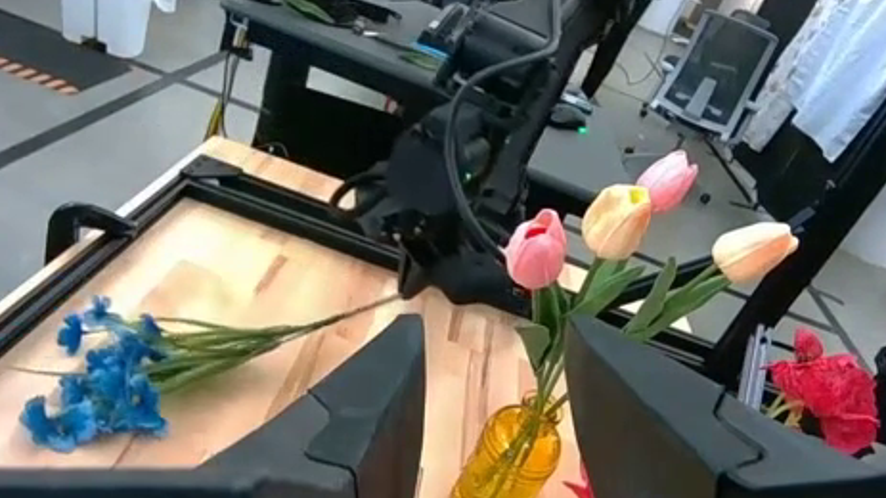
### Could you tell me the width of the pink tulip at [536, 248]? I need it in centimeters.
Approx. 3.3 cm.

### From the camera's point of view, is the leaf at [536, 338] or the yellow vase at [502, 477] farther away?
The yellow vase.

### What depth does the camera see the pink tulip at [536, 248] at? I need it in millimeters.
Approx. 311 mm.

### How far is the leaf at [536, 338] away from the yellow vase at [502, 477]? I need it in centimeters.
Approx. 15.9 cm.

